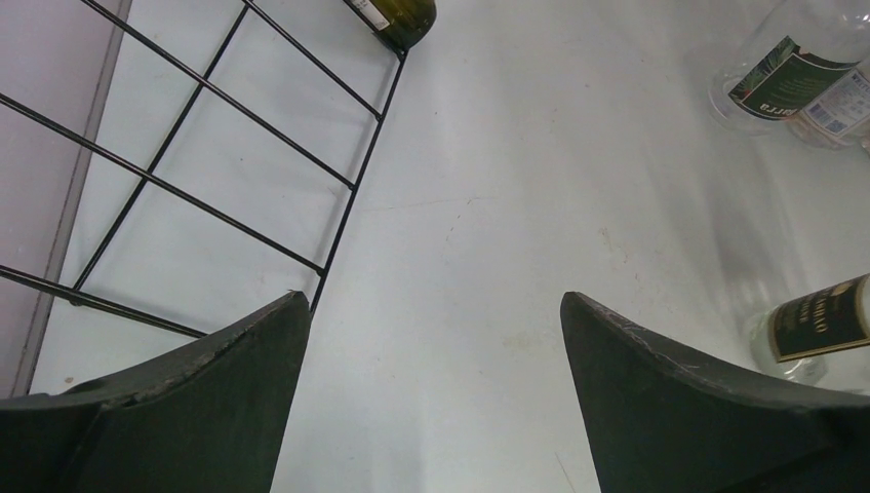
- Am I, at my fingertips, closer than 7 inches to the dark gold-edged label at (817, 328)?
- No.
